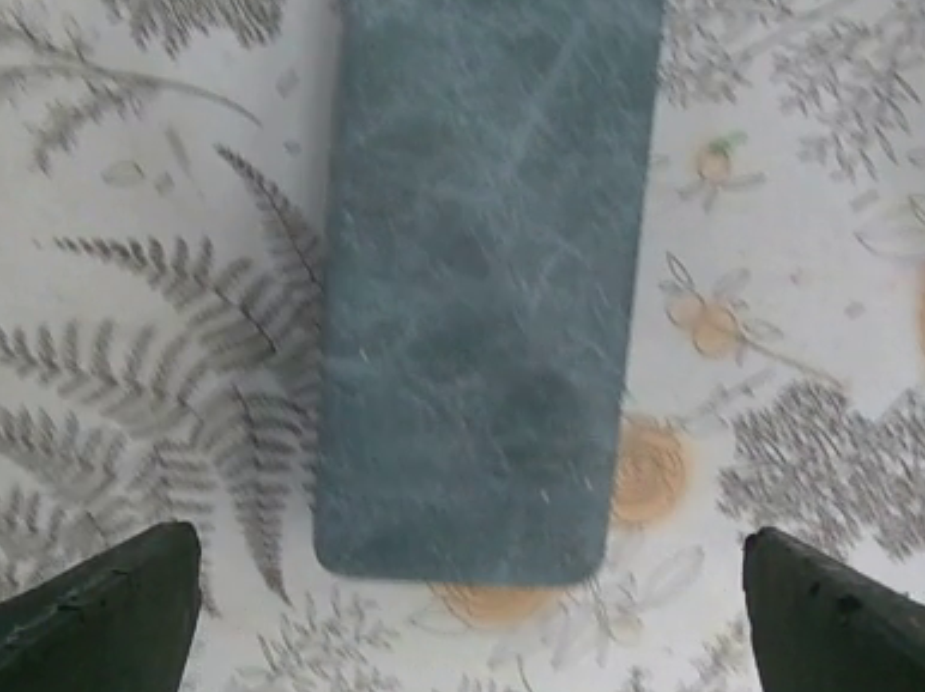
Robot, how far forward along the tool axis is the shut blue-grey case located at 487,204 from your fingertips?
7.9 cm along the approach axis.
